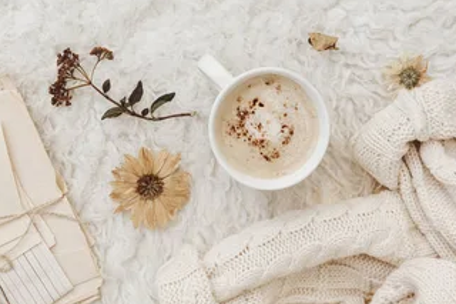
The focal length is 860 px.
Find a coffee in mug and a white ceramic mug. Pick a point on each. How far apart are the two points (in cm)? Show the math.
Coffee in mug: at (265, 124), depth ≈ 63.8 cm
White ceramic mug: at (217, 117), depth ≈ 63.3 cm
Difference in the image plane ≈ 3.7 cm
Depth difference = 63.8 − 63.3 = 0.5 cm
Straight-line distance = √(difference in the image plane² + depth difference²) = √(3.7² + 0.5²) = 3.7 cm
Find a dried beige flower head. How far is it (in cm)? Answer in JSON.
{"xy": [150, 187], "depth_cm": 67.1}
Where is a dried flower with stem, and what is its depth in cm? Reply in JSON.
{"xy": [86, 79], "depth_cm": 67.4}
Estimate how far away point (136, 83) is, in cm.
67.9
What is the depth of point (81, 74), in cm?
67.4
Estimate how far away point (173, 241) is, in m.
0.681
